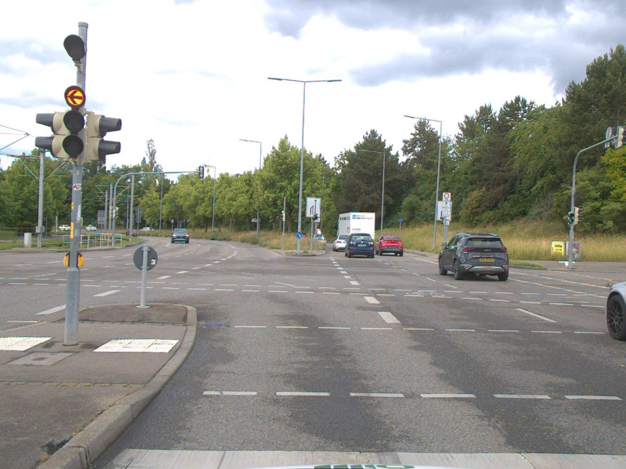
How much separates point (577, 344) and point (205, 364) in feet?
17.3

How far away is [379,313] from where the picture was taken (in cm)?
1195

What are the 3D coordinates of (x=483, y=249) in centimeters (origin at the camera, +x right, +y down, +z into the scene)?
(585, 48, 2147)

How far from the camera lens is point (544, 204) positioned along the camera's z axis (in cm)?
6343

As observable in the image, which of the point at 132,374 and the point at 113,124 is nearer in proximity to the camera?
the point at 132,374

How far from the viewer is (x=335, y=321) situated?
10.9 metres

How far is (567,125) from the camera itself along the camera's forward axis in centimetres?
5644

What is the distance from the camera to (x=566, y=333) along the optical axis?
32.4 feet

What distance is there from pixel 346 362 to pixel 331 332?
87.6 inches

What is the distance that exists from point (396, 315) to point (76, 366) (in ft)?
20.3

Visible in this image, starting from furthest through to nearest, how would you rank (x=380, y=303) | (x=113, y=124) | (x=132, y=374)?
(x=380, y=303), (x=113, y=124), (x=132, y=374)

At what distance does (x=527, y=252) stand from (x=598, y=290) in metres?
21.3

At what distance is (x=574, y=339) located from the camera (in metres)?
9.28

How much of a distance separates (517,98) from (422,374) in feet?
225

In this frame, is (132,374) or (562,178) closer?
(132,374)

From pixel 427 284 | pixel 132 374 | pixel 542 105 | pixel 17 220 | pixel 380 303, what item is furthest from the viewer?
pixel 17 220

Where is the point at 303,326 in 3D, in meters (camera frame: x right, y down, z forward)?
(-0.15, 1.42, 10.21)

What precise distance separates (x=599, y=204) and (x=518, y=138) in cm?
1996

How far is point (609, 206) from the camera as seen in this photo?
154ft

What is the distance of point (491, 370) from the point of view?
708cm

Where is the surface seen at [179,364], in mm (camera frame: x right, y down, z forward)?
(-1493, 1387, 7149)

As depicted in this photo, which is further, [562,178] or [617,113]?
[562,178]

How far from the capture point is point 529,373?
7028 millimetres
